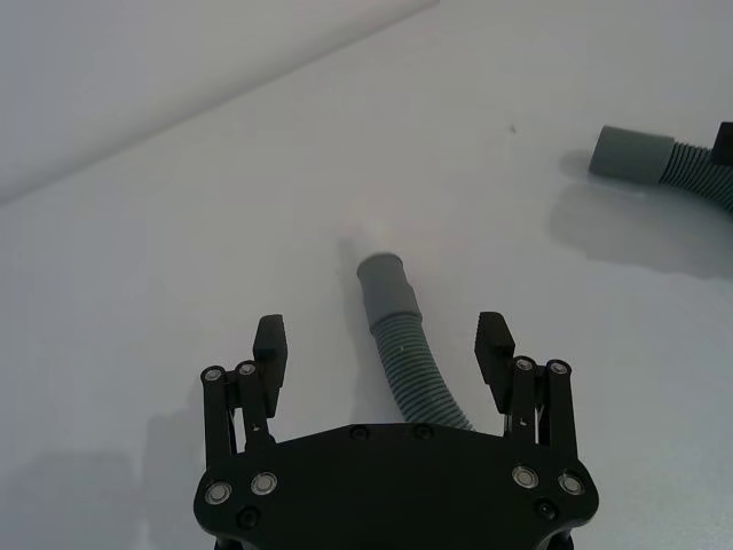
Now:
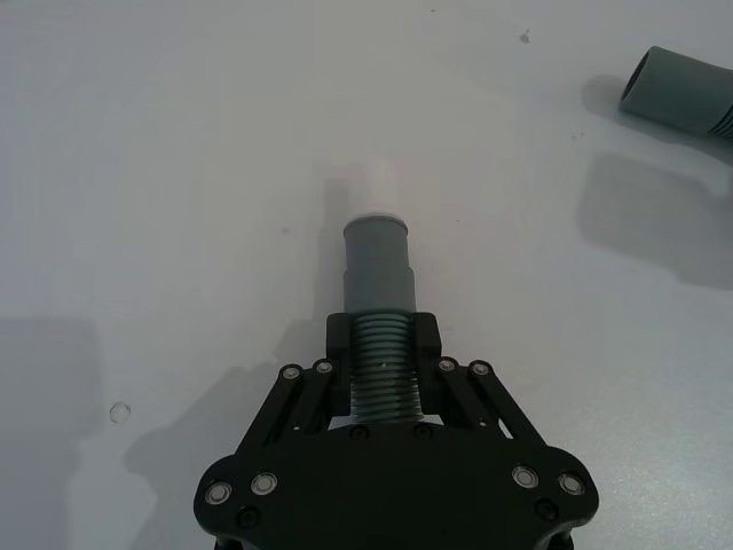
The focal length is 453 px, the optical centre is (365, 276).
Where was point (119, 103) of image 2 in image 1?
[221, 194]
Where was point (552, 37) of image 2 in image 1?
[532, 126]
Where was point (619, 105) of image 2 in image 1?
[588, 170]
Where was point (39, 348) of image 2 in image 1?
[168, 353]
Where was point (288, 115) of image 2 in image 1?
[335, 194]
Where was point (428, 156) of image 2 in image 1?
[439, 215]
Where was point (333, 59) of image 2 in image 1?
[367, 154]
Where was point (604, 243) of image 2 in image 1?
[583, 270]
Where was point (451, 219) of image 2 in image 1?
[459, 258]
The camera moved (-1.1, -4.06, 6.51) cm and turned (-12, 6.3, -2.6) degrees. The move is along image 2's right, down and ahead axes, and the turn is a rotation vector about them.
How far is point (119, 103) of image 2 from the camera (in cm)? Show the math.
In image 1: (221, 194)
Lens distortion: small
With the camera's turn undone = (221, 194) rotated by (12, -6.3, 2.6) degrees = (159, 76)
Disparity in x = 159 - 119 = 40 px
Pixels from centre = 159 - 365 = -206 px
Depth = (focal length × move right - pixels from centre × move ahead) / disparity = (453 × (-1.1) - (-206) × 6.51) / 40 = (-498.3 - (-1341.06)) / 40 = 842.76 / 40 = 21.1 cm
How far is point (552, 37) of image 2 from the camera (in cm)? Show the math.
In image 1: (532, 126)
Lens distortion: small
With the camera's turn undone = (532, 126) rotated by (12, -6.3, 2.6) degrees = (499, 27)
Disparity in x = 499 - 552 = -53 px
Pixels from centre = 499 - 365 = 134 px
Depth = (focal length × move right - pixels from centre × move ahead) / disparity = (453 × (-1.1) - 134 × 6.51) / (-53) = (-498.3 - 872.34) / (-53) = -1370.64 / (-53) = 25.9 cm
